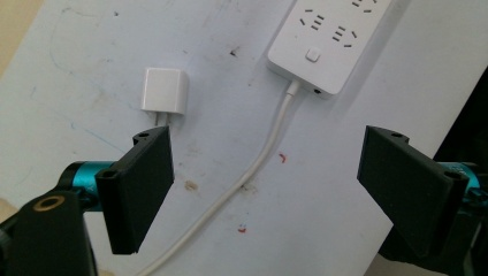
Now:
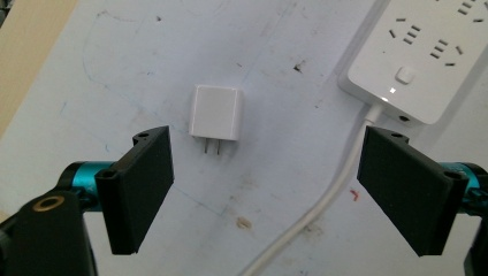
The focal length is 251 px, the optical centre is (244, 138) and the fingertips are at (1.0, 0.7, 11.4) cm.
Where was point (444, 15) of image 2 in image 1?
[342, 7]
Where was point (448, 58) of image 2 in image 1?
[346, 40]
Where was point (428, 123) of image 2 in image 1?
[333, 93]
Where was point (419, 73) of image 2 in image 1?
[324, 52]
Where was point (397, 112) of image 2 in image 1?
[311, 86]
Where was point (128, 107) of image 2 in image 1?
[91, 90]
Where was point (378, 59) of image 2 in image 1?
[291, 42]
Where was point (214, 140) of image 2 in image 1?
[164, 114]
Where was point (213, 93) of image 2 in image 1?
[161, 75]
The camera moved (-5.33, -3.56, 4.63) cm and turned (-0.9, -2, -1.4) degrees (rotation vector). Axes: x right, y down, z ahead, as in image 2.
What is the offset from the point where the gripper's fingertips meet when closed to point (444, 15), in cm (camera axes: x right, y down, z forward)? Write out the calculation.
Same point in image 1: (342, 7)
Lens distortion: small
Corrected for the turn = (342, 7) rotated by (0.9, 2, 1.4) degrees = (356, 3)
Disparity in x = 356 − 444 = -88 px
Pixels from centre = 356 − 244 = 112 px
Depth = (focal length × move right − pixels from centre × move ahead) ÷ disparity = (251 × (-5.33) − 112 × 4.63) ÷ (-88) = (-1337.83 − 518.56) ÷ (-88) = -1856.39 ÷ (-88) = 21.1 cm
Right of the camera ≈ 17.1 cm
Down from the camera ≈ -10.4 cm
From the fingertips = (right, down, depth) − fingertips = (17.1, -10.4, 21.1) − (1.0, 0.7, 11.4) = (16.1, -11.1, 9.7) cm
Is that point where the fingertips would close? no
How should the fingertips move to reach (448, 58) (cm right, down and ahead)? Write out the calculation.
Same point in image 1: (346, 40)
Lens distortion: small
Corrected for the turn = (346, 40) rotated by (0.9, 2, 1.4) degrees = (360, 37)
Disparity in x = 360 − 448 = -88 px
Pixels from centre = 360 − 244 = 116 px
Depth = (focal length × move right − pixels from centre × move ahead) ÷ disparity = (251 × (-5.33) − 116 × 4.63) ÷ (-88) = (-1337.83 − 537.08) ÷ (-88) = -1874.91 ÷ (-88) = 21.3 cm
Right of the camera ≈ 17.5 cm
Down from the camera ≈ -6.9 cm
From the fingertips = (right, down, depth) − fingertips = (17.5, -6.9, 21.3) − (1.0, 0.7, 11.4) = (16.5, -7.6, 9.9) cm
Is that point where the fingertips would close? no
